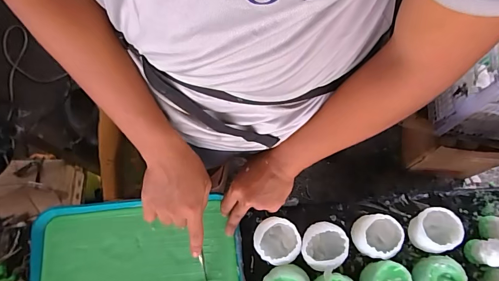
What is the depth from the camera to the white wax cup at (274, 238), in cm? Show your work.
Opposite edges: (277, 216), (277, 265)
True size across the line of sight ≈ 8.1 cm
Size in the image = 265 - 216 = 49 px
Focal length ≈ 350 px
Depth = focal length * true size / size in the image = 350 * 8.1 / 49 = 57.9 cm
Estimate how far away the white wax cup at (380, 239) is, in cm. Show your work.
Opposite edges: (350, 235), (404, 235)
True size across the line of sight ≈ 9.1 cm
Size in the image = 404 - 350 = 54 px
Depth = focal length * true size / size in the image = 350 * 9.1 / 54 = 59.0 cm
